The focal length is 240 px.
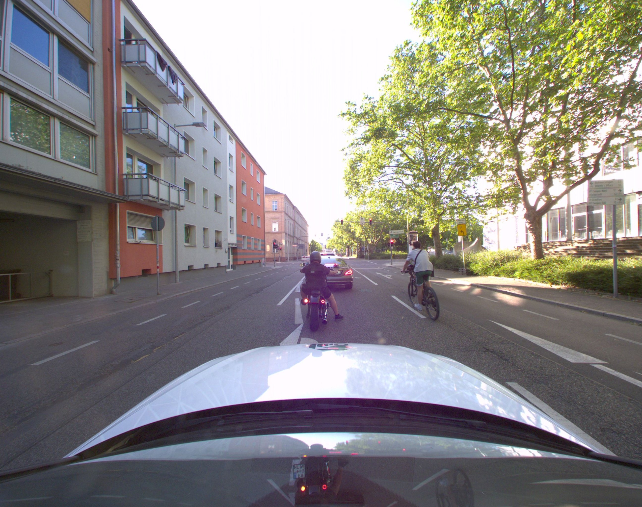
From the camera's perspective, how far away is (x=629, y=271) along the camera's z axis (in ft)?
24.5

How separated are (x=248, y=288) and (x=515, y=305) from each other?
1018 cm

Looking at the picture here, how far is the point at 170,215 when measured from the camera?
42.5ft

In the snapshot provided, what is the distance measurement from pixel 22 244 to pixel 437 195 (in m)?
21.8

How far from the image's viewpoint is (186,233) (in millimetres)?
15349

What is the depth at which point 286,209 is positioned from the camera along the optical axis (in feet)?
170

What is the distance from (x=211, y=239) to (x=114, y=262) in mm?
7991

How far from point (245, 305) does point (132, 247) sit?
675cm

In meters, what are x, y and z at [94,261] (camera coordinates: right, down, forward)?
(-8.58, 0.36, 8.91)

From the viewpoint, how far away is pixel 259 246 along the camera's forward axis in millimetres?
29910

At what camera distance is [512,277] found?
11.6 metres

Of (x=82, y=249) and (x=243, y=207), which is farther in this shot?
(x=243, y=207)

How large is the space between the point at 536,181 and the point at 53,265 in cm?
2138

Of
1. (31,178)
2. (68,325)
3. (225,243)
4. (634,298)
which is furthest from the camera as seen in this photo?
(225,243)

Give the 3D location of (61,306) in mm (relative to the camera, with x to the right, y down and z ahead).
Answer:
(-8317, 1685, 7571)

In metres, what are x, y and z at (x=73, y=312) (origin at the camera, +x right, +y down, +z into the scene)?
(-7.19, 1.70, 6.85)

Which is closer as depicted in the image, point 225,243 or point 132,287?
point 132,287

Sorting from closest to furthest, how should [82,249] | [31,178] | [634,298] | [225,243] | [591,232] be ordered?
[31,178], [634,298], [82,249], [225,243], [591,232]

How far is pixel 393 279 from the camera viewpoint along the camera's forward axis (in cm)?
1411

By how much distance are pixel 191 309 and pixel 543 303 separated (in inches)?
418

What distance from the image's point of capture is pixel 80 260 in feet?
29.2

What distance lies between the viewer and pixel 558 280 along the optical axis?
936cm

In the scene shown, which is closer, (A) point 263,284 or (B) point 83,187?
(B) point 83,187
